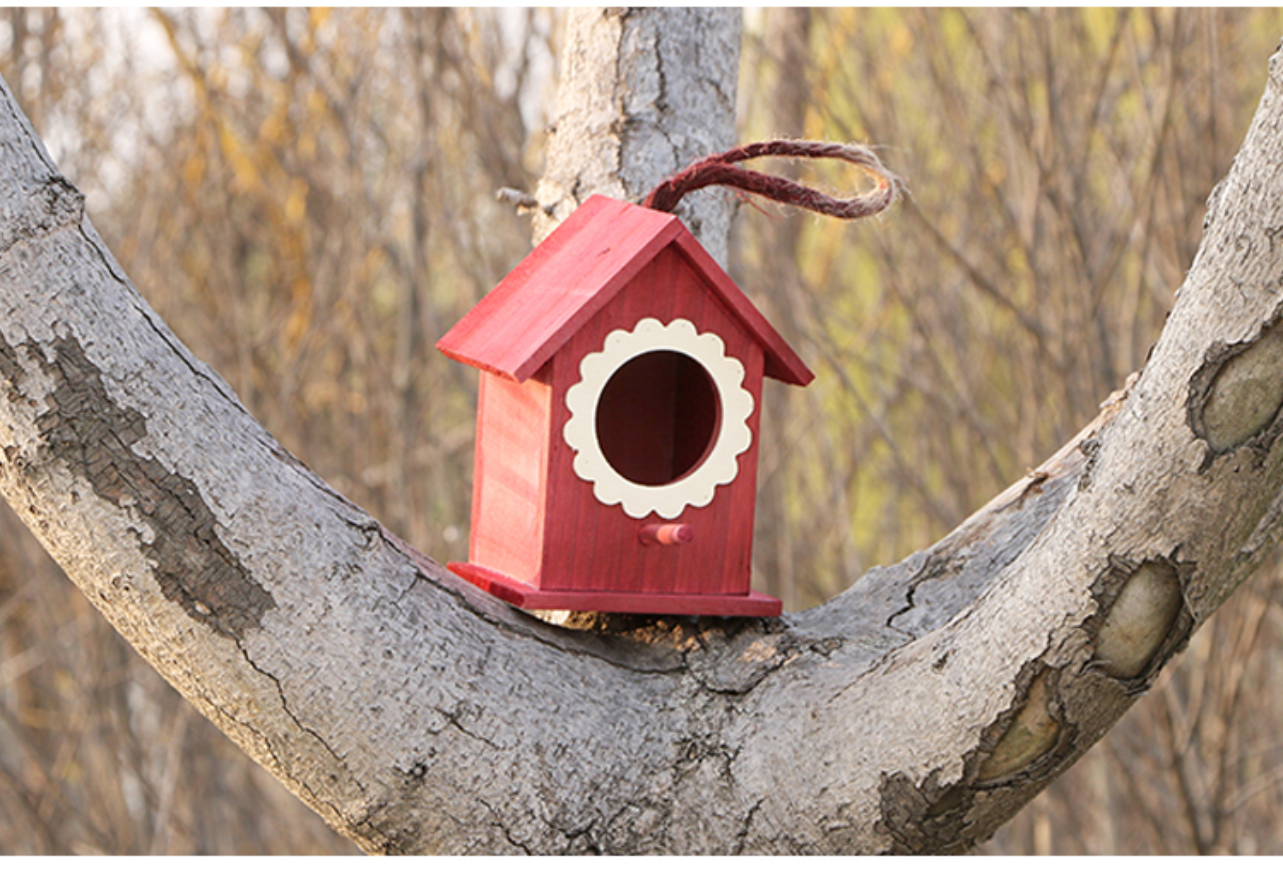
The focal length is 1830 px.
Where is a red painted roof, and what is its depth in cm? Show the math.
Location: (587, 288)
Edge pixels: (443, 336), (731, 281)
Size in the image = √((731 − 443)² + (336 − 281)²) = 293 px
Physical size ≈ 11.5 cm
Depth = focal length × physical size ÷ size in the image = 1830 × 11.5 ÷ 293 = 71.8 cm
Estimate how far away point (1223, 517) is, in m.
0.567
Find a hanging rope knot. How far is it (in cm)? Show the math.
Location: (780, 184)
Edge pixels: (664, 180), (904, 184)
Size in the image = √((904 − 664)² + (184 − 180)²) = 240 px
Physical size ≈ 9.2 cm
Depth = focal length × physical size ÷ size in the image = 1830 × 9.2 ÷ 240 = 70.2 cm
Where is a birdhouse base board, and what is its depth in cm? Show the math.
Location: (616, 598)
Edge pixels: (449, 567), (780, 608)
Size in the image = √((780 − 449)² + (608 − 567)²) = 334 px
Physical size ≈ 12.9 cm
Depth = focal length × physical size ÷ size in the image = 1830 × 12.9 ÷ 334 = 70.7 cm
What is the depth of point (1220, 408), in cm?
55.5
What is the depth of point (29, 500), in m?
0.599
